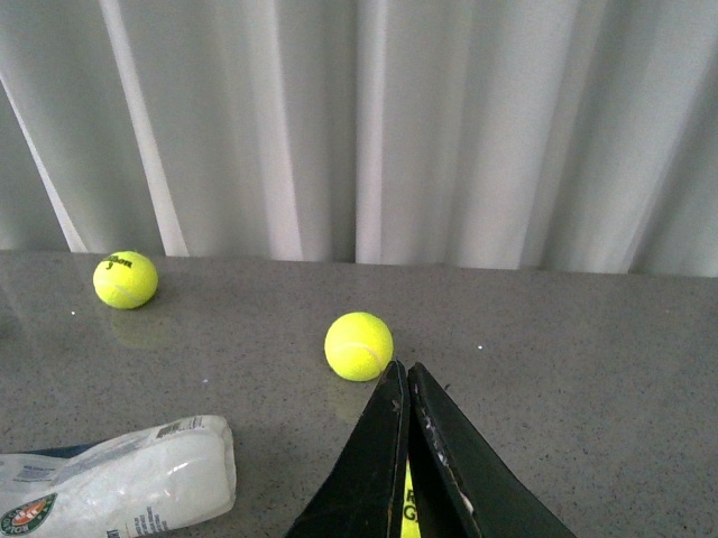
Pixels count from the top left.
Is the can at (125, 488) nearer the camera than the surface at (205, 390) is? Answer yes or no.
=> yes
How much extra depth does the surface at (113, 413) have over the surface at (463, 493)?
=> 0.352 m
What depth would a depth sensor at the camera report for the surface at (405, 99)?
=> 0.512 m
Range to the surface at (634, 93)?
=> 0.511 m
